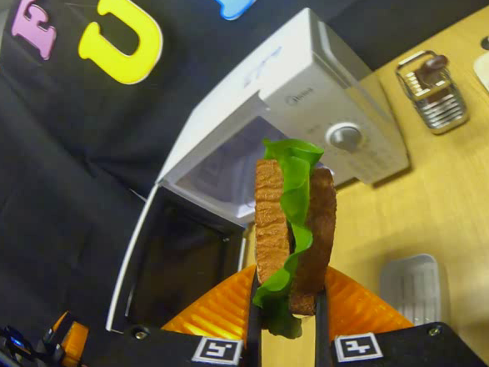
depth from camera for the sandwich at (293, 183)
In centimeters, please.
11.0 cm
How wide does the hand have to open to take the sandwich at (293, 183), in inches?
1.4 in
